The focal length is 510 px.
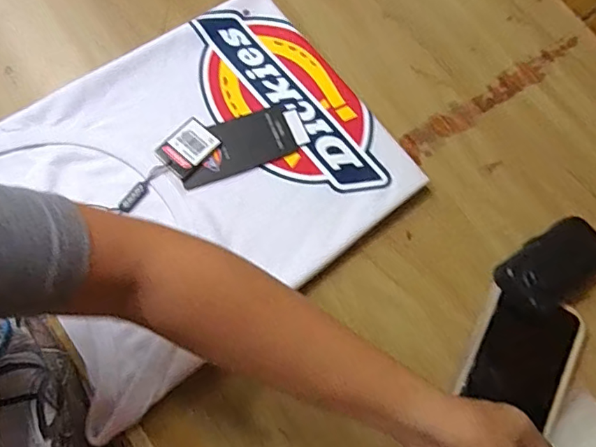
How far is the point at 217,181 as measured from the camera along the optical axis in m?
0.442

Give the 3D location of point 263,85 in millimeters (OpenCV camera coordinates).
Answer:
(-33, -131, 471)

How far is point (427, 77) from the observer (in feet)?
1.715

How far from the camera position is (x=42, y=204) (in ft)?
0.786

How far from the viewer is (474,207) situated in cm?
50.0

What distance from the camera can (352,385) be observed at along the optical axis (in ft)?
1.088

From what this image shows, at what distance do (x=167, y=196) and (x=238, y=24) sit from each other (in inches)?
7.46

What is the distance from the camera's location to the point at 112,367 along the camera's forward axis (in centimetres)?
39.2

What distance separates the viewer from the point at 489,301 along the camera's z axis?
1.541 ft

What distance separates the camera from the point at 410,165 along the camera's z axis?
18.77 inches

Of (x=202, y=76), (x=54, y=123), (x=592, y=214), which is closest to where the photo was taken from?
(x=54, y=123)

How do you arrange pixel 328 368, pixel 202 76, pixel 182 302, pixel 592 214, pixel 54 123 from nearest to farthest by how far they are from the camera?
1. pixel 182 302
2. pixel 328 368
3. pixel 54 123
4. pixel 202 76
5. pixel 592 214

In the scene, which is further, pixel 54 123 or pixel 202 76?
pixel 202 76

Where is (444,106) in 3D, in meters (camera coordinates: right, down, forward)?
(0.142, -0.118, 0.518)

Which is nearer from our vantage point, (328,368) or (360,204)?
(328,368)

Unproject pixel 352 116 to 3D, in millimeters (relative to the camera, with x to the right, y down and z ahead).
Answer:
(49, -101, 476)

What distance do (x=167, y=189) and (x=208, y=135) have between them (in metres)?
0.061

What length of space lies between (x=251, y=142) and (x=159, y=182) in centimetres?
8.9

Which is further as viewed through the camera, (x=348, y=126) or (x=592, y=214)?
(x=592, y=214)

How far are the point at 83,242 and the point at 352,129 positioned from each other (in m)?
0.290

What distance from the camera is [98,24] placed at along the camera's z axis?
46.9cm

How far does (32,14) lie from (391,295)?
1.407 ft

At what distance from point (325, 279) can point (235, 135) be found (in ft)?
0.490
